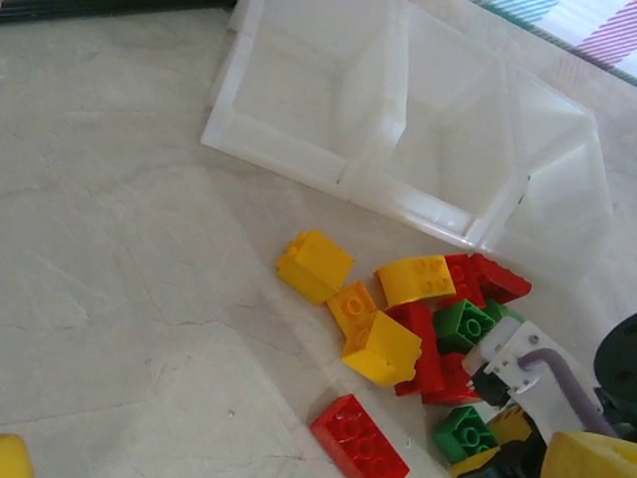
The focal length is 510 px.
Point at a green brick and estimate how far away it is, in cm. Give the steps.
Pixel: (461, 435)
Opposite edges: (441, 452), (482, 422)
Apparent size = sqrt((482 - 441)^2 + (452 - 422)^2) = 51 px
Physical size: about 3.8 cm
Distance = focal length * physical size / apparent size = 510 * 3.8 / 51 = 38.0 cm
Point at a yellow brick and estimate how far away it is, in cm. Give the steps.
Pixel: (313, 265)
Opposite edges: (288, 246), (341, 285)
Apparent size = sqrt((341 - 288)^2 + (285 - 246)^2) = 66 px
Physical size: about 4.6 cm
Distance = focal length * physical size / apparent size = 510 * 4.6 / 66 = 35.5 cm
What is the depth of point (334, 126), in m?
0.446
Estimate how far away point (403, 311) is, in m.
0.378
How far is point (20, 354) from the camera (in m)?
0.279
